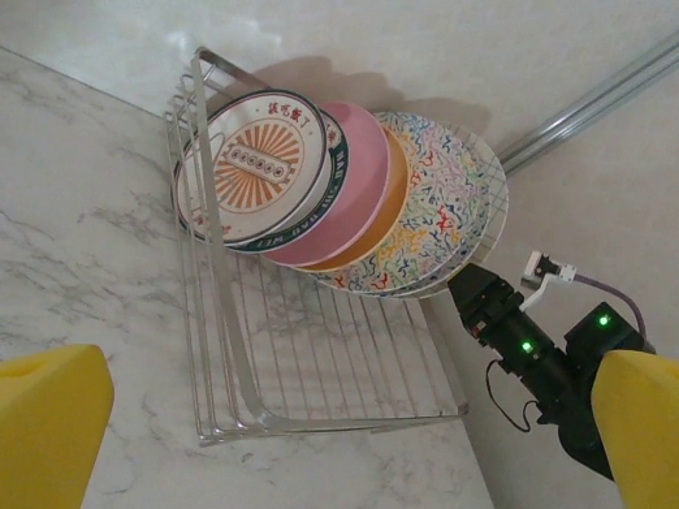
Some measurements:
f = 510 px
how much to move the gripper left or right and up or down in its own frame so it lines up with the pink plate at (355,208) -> right: 0.1 cm, down: 16.7 cm
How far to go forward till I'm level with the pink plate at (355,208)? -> about 37.0 cm
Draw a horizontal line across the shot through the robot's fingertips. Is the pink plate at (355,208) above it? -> yes
